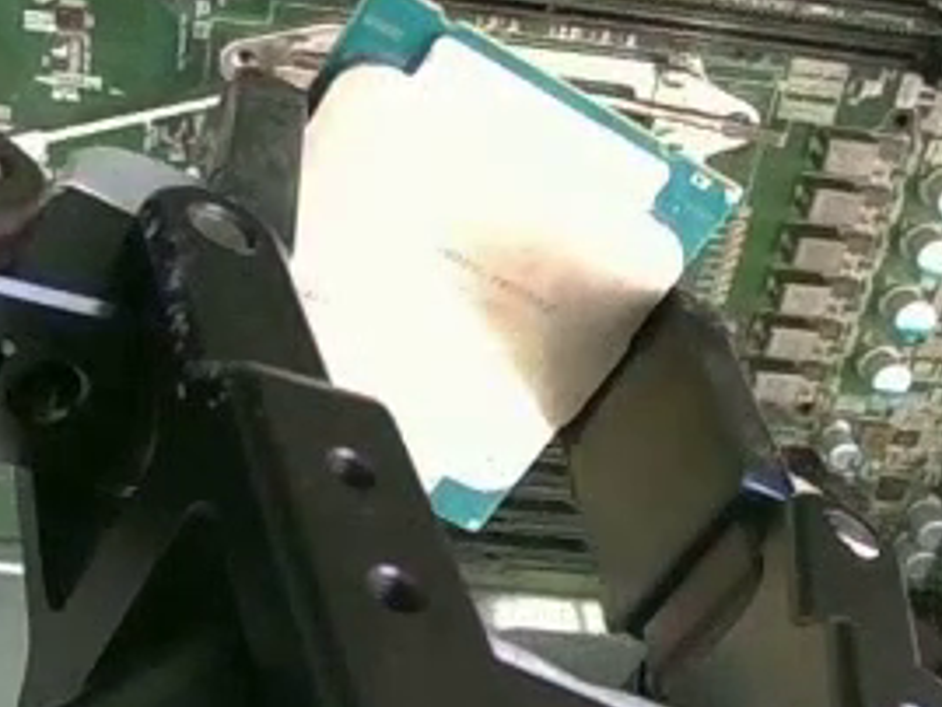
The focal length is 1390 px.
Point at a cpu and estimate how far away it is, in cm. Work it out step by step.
Pixel: (488, 260)
Opposite edges: (306, 126), (612, 371)
Size in pixels = √((612 − 306)² + (371 − 126)²) = 392 px
True size ≈ 4.3 cm
Depth = focal length × true size ÷ size in pixels = 1390 × 4.3 ÷ 392 = 15.2 cm
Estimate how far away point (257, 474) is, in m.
0.083
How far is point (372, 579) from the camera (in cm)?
7.9
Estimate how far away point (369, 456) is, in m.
0.089
